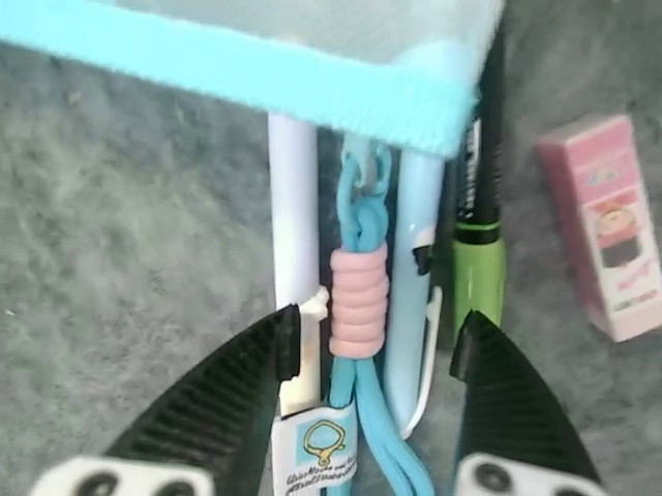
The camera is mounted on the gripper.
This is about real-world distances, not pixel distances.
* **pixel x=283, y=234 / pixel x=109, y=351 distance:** 6.7 centimetres
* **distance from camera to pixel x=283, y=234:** 12.0 centimetres
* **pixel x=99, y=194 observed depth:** 12.6 centimetres
